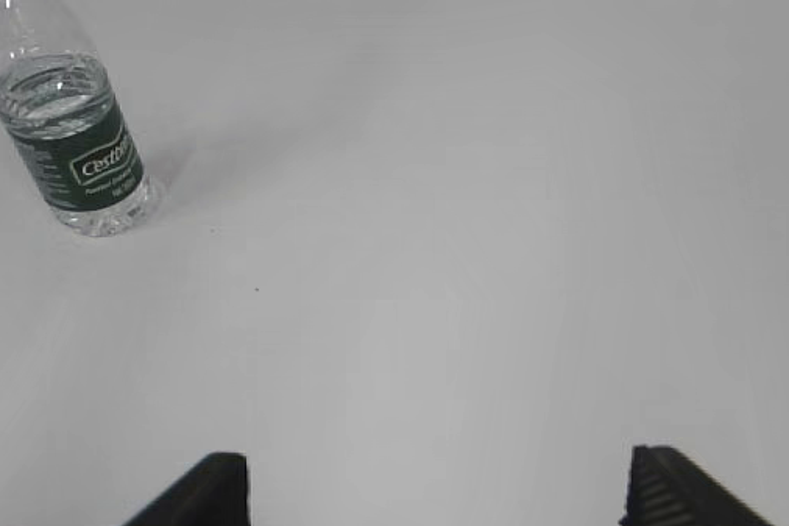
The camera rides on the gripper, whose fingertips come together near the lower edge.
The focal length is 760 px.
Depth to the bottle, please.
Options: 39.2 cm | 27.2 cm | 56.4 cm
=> 39.2 cm
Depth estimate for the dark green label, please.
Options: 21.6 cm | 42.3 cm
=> 42.3 cm
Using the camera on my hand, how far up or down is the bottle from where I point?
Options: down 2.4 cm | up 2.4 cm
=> up 2.4 cm
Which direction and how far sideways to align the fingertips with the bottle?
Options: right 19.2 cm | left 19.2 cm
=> left 19.2 cm
